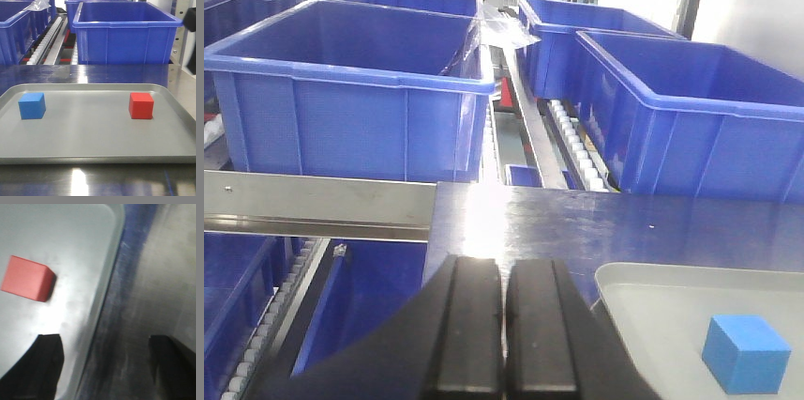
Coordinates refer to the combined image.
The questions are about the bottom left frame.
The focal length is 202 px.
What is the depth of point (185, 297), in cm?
24.2
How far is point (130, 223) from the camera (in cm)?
24.9
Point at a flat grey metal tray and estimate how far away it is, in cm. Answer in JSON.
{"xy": [73, 253], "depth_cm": 24.1}
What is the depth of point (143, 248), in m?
0.25
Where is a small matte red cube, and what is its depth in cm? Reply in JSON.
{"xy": [25, 278], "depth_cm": 19.4}
